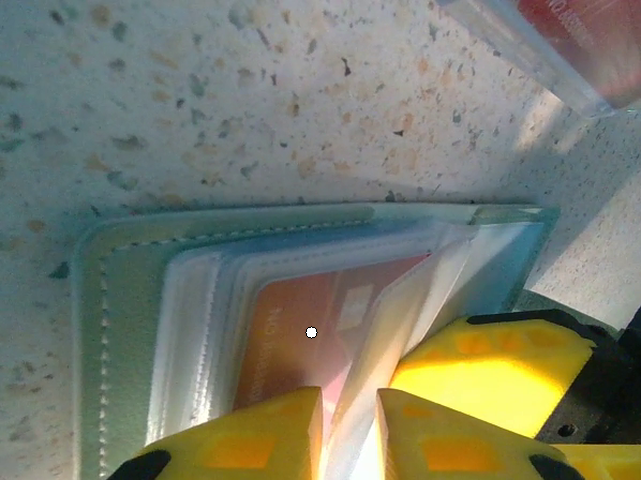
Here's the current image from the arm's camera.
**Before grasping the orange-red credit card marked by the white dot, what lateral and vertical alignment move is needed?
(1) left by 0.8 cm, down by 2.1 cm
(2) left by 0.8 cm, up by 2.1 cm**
2

